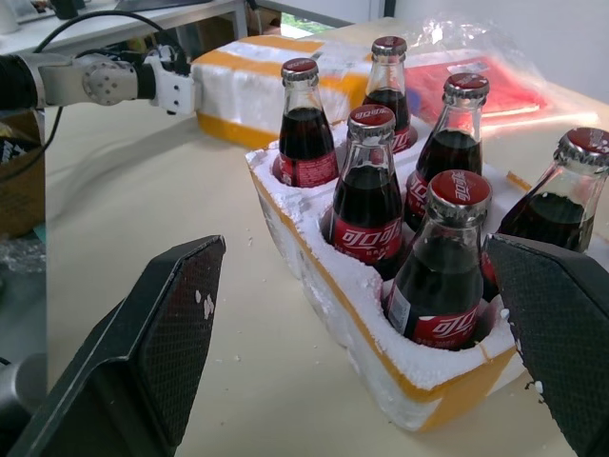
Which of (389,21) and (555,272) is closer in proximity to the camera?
(555,272)

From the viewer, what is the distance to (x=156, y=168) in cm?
50.5

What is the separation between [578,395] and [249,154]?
0.984 ft

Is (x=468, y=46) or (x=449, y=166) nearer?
(x=449, y=166)

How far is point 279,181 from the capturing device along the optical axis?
1.088ft

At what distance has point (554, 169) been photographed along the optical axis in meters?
0.197

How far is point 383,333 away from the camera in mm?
205

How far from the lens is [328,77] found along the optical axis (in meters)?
0.428

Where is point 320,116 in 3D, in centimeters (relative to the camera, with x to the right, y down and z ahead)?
(1.6, -8.8, 29.4)

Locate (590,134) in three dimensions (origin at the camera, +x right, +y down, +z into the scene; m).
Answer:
(0.145, -0.047, 0.185)

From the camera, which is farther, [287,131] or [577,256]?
[287,131]

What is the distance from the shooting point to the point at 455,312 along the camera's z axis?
0.192 meters

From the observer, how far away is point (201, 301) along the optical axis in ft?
0.269

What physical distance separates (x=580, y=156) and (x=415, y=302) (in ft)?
0.350

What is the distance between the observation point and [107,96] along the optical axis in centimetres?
47.4

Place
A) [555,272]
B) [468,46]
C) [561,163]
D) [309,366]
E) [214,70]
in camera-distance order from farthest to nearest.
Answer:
[468,46]
[214,70]
[309,366]
[561,163]
[555,272]

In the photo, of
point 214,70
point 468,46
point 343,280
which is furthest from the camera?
point 468,46

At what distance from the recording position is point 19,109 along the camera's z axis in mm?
418

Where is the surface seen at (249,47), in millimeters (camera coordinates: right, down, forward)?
(-69, -256, 525)

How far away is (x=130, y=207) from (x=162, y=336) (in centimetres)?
43.2

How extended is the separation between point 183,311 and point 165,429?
2.1 cm

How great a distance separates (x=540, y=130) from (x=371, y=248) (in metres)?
0.408
